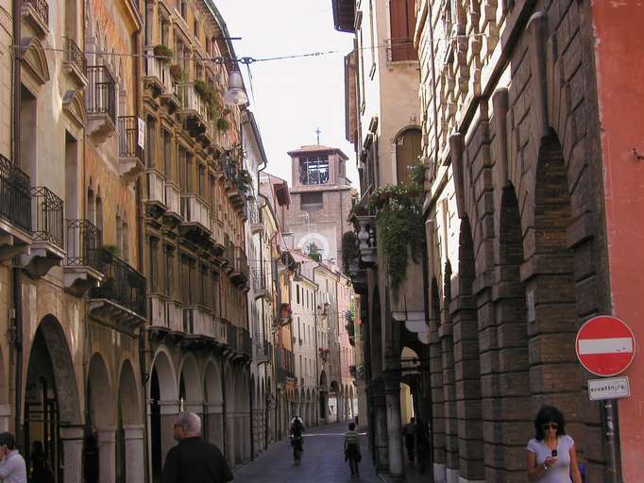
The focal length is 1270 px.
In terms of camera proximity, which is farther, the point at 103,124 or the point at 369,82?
the point at 369,82

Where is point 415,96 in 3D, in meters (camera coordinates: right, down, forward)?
(2.46, -3.84, 33.59)

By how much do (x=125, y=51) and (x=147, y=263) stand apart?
17.8 ft

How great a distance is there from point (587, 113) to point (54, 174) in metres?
11.9

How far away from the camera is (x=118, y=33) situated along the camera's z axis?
29.8 m

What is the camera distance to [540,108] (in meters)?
13.5

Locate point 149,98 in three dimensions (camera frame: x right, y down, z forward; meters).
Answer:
(-4.48, -3.72, 33.03)

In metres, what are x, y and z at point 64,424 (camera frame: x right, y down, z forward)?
(-4.58, 3.25, 22.58)

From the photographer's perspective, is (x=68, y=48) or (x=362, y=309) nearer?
(x=68, y=48)

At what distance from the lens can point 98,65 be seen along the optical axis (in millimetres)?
25500

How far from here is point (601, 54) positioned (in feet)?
36.8

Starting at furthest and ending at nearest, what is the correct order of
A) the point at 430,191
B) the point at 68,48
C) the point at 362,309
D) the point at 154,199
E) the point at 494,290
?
the point at 362,309, the point at 154,199, the point at 430,191, the point at 68,48, the point at 494,290

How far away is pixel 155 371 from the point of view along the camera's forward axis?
113 ft

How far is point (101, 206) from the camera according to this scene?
26.4 metres

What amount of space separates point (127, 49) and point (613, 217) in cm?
2176

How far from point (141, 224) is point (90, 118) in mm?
7279

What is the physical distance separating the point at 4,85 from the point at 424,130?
40.3ft

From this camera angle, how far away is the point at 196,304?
38.1 metres

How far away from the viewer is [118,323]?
88.9ft

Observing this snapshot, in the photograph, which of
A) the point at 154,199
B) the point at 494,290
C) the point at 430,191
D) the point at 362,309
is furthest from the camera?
the point at 362,309

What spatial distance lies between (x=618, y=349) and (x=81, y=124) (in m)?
15.7

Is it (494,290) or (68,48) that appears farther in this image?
(68,48)

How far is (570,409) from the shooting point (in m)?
14.6
